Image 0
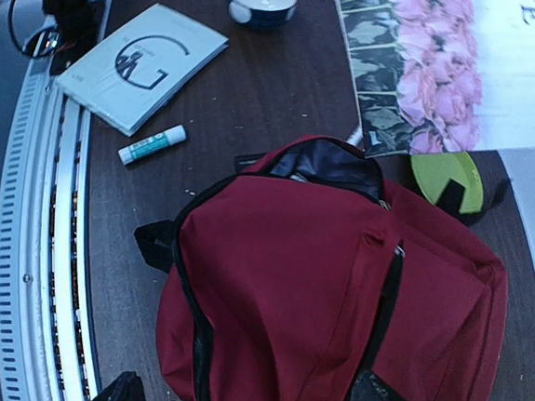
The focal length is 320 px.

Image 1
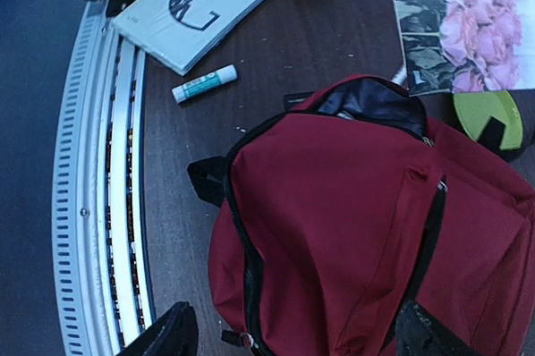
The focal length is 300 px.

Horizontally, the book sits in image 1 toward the left.
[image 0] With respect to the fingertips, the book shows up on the left side of the frame.
